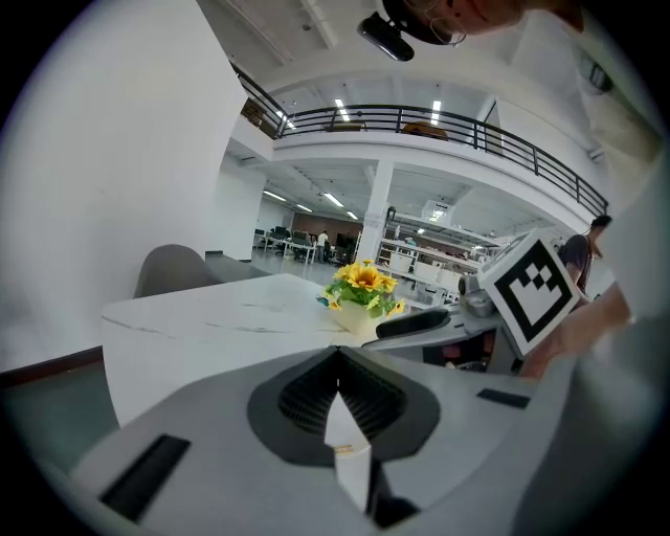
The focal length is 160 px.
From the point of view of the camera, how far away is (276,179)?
4.295 m

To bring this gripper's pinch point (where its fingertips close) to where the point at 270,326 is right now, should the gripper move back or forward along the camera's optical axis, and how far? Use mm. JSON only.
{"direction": "forward", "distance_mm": 214}

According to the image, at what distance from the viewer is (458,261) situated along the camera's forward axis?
6.427 feet

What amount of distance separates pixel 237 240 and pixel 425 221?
4419mm

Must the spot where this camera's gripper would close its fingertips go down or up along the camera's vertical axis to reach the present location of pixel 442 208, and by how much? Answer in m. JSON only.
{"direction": "up", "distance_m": 0.920}

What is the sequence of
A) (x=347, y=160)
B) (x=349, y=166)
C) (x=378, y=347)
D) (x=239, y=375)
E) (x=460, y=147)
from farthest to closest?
(x=349, y=166) → (x=347, y=160) → (x=460, y=147) → (x=378, y=347) → (x=239, y=375)

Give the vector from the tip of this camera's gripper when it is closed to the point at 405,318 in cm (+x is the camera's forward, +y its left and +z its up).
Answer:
(8.1, -8.2, -1.1)

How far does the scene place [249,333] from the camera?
278 mm

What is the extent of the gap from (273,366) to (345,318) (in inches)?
13.03

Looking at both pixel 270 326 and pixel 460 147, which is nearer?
pixel 270 326

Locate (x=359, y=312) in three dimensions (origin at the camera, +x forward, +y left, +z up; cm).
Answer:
(35.7, -5.5, -10.1)

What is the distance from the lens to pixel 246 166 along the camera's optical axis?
3338mm

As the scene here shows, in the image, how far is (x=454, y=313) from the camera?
0.140m

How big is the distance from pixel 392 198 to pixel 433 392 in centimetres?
449.0

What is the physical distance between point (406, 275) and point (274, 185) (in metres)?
4.622

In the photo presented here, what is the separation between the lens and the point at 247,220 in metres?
4.043

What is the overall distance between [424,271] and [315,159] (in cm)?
263.9

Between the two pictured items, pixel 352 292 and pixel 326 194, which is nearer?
pixel 352 292

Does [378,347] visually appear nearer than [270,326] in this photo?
Yes

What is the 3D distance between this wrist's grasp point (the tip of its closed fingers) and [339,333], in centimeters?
27.9

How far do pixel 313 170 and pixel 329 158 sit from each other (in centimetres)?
127.3

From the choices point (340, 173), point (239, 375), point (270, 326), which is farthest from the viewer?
point (340, 173)

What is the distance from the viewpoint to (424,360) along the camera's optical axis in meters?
0.107

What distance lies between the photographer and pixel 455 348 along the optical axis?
10.0cm

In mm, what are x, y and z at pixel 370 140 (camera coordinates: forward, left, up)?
(2001, -519, 1959)

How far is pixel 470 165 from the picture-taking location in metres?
1.627

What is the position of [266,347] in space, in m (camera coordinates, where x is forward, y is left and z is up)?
(0.257, 0.126, -0.142)
